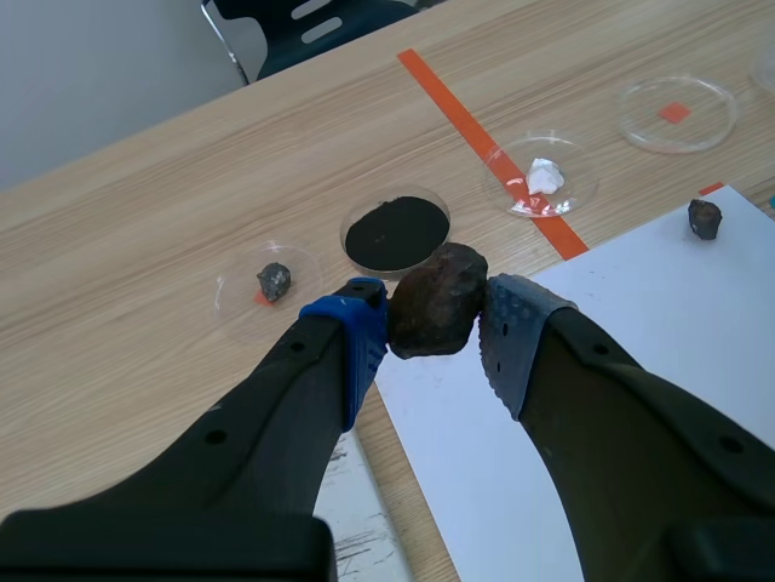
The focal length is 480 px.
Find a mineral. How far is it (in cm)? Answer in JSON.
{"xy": [437, 298], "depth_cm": 14.3}
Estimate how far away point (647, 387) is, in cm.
8.7
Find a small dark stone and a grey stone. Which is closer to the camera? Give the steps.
Small dark stone: pixel (705, 218), depth ≈ 31.7 cm
Grey stone: pixel (274, 280), depth ≈ 36.2 cm
Compare the depths: 31.7 < 36.2
Closer to the camera: small dark stone
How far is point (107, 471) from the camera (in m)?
0.324
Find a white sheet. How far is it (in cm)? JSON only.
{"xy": [655, 302], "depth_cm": 31.2}
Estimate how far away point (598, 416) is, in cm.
9.6
